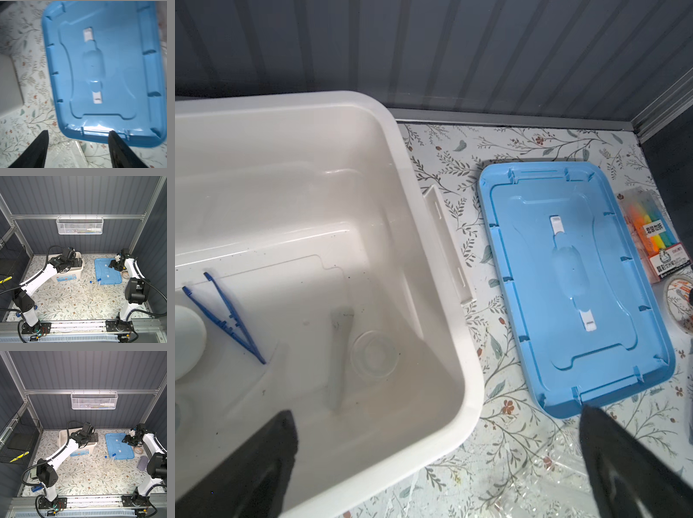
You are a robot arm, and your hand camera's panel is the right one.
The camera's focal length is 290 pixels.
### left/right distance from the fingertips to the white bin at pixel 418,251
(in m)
0.012 m left.

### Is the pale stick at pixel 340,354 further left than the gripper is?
Yes.

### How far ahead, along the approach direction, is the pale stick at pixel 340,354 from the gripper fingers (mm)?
178 mm.

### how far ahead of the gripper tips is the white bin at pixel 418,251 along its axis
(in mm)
123 mm.

